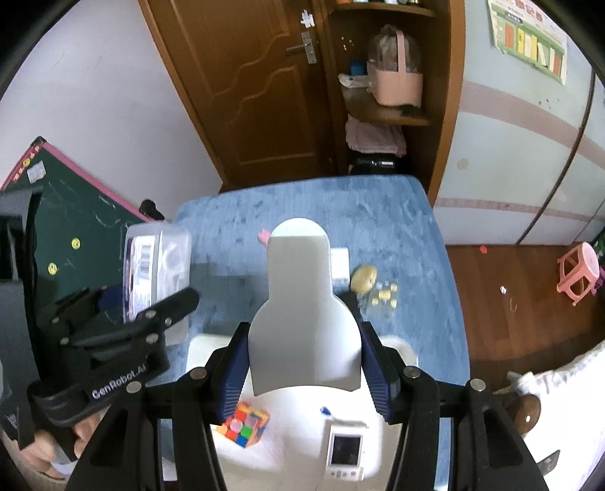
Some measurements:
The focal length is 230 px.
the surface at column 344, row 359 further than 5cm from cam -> yep
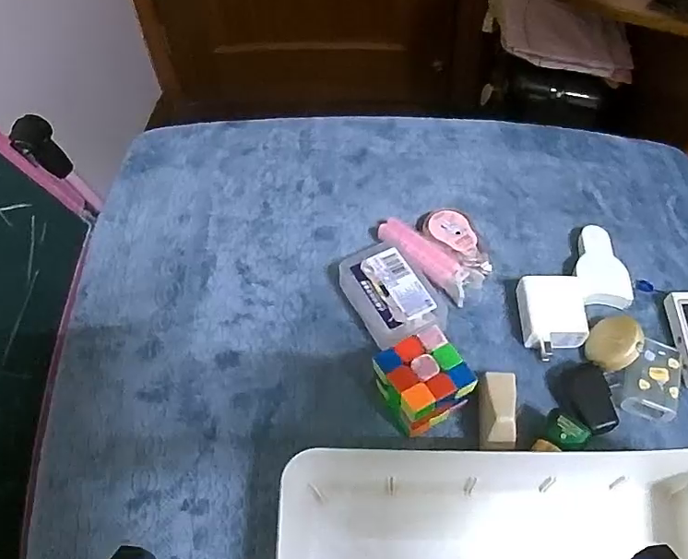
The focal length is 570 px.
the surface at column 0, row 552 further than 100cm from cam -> nope
